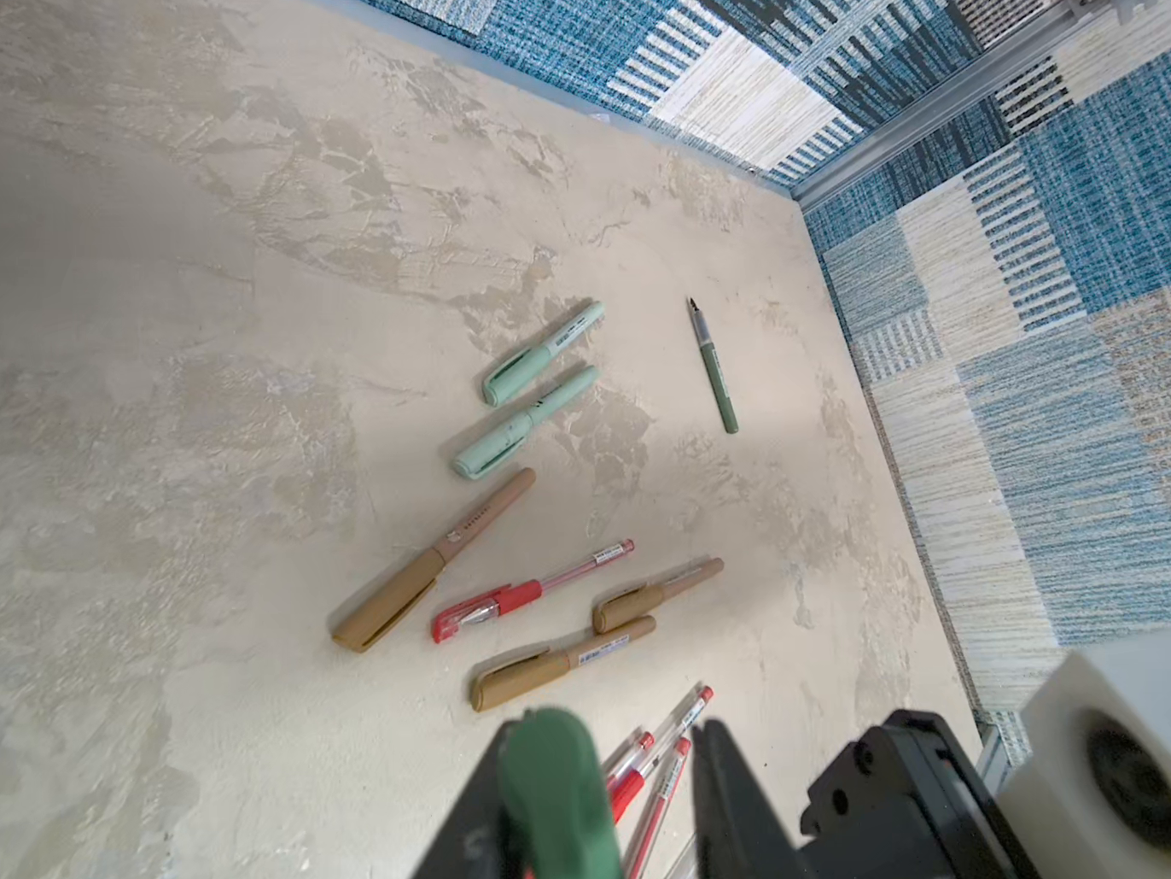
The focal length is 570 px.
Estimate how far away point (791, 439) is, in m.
0.60
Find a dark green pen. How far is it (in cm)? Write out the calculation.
Pixel: (700, 327)
Endpoints: (692, 299), (733, 433)
Size in pixels = √((733 − 692)² + (433 − 299)²) = 140 px
True size ≈ 12.3 cm
Depth = focal length × true size / size in pixels = 570 × 12.3 / 140 = 50.1 cm
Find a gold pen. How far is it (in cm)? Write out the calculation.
Pixel: (410, 583)
Endpoints: (343, 645), (534, 475)
Size in pixels = √((534 − 343)² + (645 − 475)²) = 256 px
True size ≈ 13.3 cm
Depth = focal length × true size / size in pixels = 570 × 13.3 / 256 = 29.6 cm
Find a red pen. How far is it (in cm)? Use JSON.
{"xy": [506, 598], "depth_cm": 31.2}
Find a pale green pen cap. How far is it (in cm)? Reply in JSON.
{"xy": [506, 381], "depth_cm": 35.5}
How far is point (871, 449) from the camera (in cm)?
74.2
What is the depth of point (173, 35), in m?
0.29
